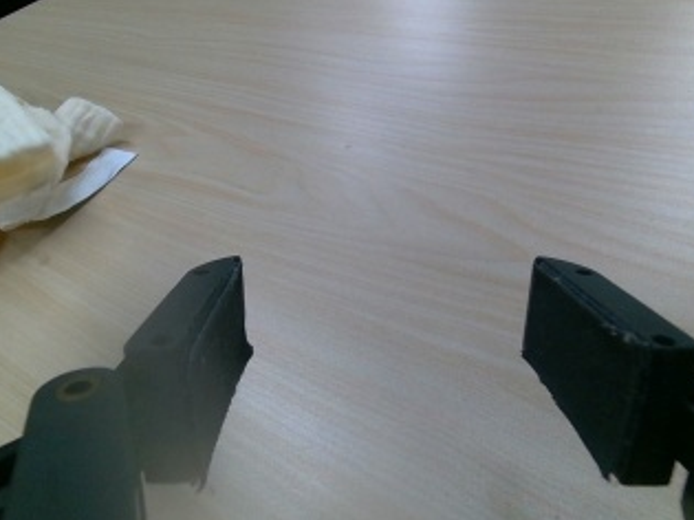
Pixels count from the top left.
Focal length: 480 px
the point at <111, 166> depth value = 278 mm
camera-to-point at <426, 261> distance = 192 mm
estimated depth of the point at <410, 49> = 316 mm
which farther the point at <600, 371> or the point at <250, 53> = the point at <250, 53>
